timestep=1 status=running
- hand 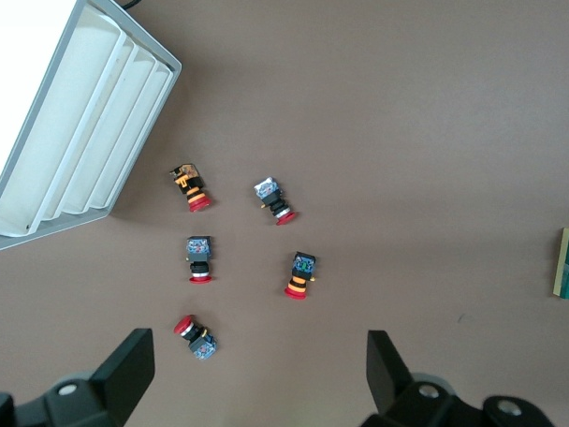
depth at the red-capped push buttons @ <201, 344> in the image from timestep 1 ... 633 millimetres
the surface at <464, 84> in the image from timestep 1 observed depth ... 594 millimetres
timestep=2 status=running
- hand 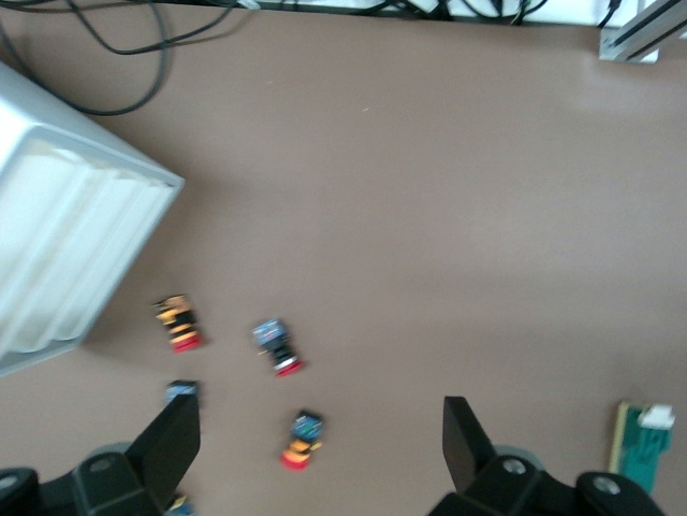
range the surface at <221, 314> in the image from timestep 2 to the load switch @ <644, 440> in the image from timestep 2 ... 609 millimetres
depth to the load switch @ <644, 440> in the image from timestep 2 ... 563 millimetres
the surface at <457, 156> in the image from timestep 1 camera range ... 611 millimetres
